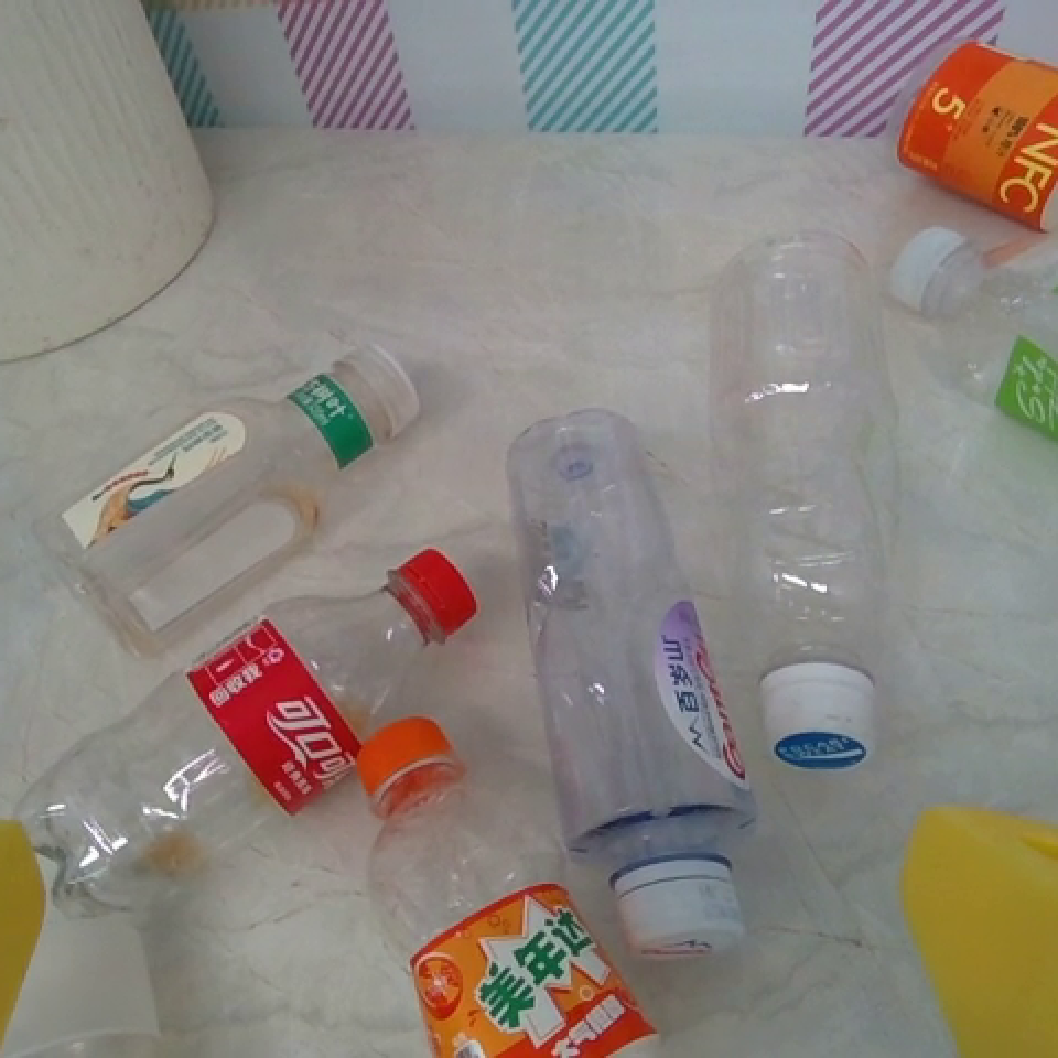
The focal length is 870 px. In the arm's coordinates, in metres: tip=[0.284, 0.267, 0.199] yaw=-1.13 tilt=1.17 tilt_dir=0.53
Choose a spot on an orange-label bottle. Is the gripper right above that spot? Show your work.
Orange-label bottle: pixel (999, 122)
Spot straight below the gripper: below the image
Offset right in the image ≈ 0.217 m
Offset up in the image ≈ 0.349 m
Image right, in the arm's axes = (cos(yaw), sin(yaw)) = (cos(-1.13), sin(-1.13)) = (0.427, -0.904)
Image up, in the arm's axes = (-sin(yaw), cos(yaw)) = (0.904, 0.427)
Move = offset right × image right + offset up × image up = 0.217 × (0.427, -0.904) + 0.349 × (0.904, 0.427) = (0.408, -0.047) m
Goal = tip + move = (0.284, 0.267) + (0.408, -0.047) = (0.692, 0.220) m
Length of the move = √(0.408² + (-0.047)²) = 0.411 m
Lined up (within 0.02 m)? 0.411 ≥ 0.02, so no
